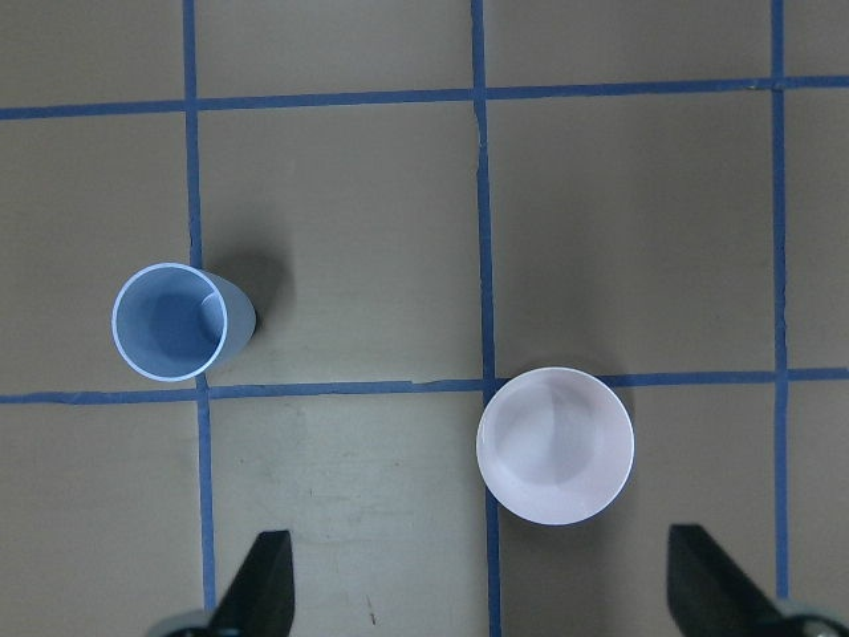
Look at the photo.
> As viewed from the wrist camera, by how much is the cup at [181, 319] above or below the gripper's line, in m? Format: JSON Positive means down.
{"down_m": -0.021}
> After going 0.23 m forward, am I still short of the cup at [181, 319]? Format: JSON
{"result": true}
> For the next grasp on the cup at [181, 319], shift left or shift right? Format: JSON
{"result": "left"}
